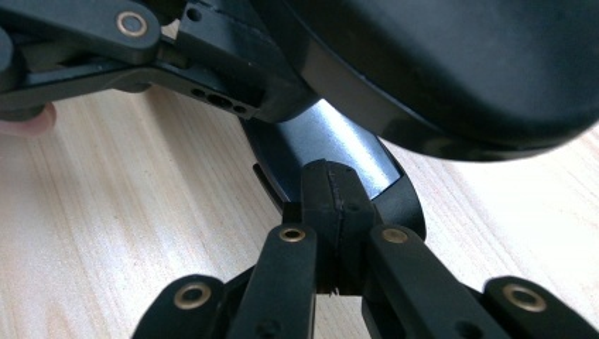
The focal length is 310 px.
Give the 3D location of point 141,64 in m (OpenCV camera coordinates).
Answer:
(-0.029, -0.019, 0.057)

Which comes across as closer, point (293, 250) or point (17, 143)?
point (293, 250)

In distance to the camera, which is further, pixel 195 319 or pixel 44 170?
pixel 44 170

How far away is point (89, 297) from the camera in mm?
114

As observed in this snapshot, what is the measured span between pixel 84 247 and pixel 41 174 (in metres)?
0.040

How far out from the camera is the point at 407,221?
114 mm

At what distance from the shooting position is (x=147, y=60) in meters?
0.056

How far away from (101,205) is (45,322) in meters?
0.045

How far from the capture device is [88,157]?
0.134m

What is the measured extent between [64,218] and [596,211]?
22.3 cm

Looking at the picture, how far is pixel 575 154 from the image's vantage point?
14.0 cm

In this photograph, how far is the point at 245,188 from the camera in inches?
5.13

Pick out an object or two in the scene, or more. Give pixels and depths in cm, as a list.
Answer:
- silvery stem (325,146): 12.1 cm

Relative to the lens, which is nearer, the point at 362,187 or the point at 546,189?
the point at 362,187

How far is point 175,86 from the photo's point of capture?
0.209ft

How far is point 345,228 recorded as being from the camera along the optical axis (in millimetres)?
72

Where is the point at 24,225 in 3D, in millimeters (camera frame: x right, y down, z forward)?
(-110, 23, 123)

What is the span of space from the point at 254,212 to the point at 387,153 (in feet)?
0.192
